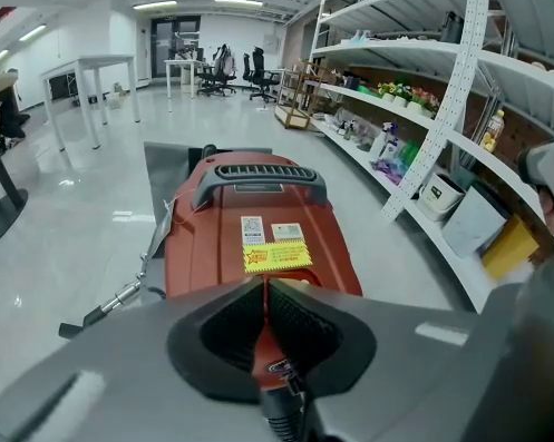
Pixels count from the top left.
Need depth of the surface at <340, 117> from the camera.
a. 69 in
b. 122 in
a.
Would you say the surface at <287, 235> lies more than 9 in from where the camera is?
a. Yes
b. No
b.
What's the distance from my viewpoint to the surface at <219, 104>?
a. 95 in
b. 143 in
a.
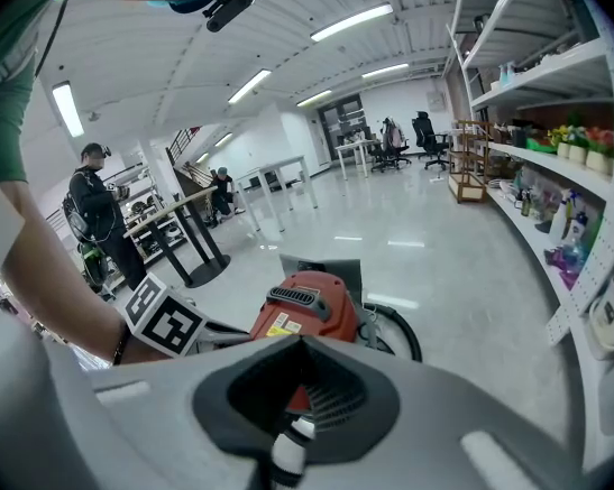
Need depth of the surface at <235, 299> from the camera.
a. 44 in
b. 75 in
a.
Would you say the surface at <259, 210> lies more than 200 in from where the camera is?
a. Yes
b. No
b.
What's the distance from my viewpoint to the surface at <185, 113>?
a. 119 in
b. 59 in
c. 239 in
a.
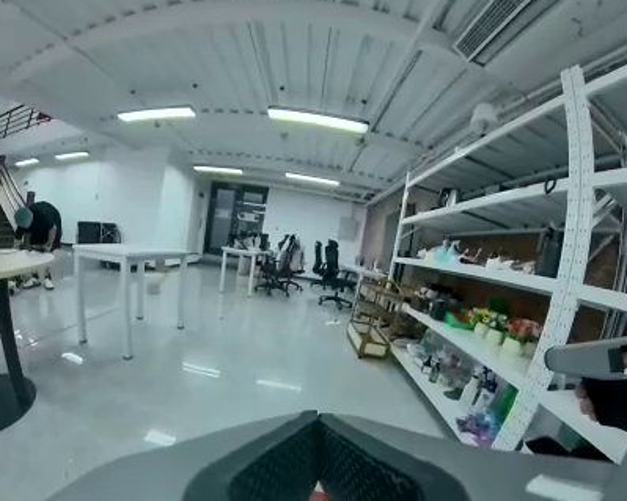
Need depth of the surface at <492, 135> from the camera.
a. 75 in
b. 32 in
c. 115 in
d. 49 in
d.
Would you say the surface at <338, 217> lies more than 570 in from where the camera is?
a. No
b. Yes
a.
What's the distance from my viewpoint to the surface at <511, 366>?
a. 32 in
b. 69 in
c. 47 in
a.
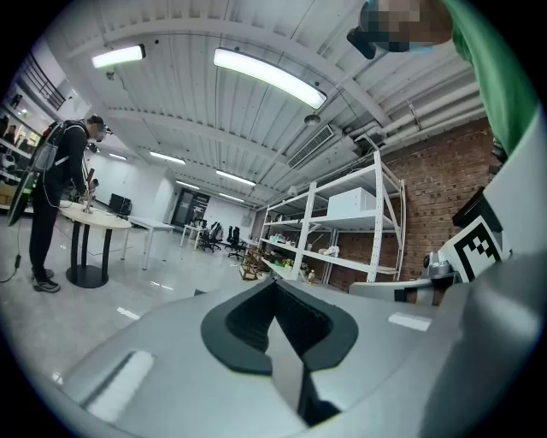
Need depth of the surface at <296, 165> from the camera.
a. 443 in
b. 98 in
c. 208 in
b.
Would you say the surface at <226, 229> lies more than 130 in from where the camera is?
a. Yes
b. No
a.
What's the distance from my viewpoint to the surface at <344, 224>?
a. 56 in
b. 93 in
a.
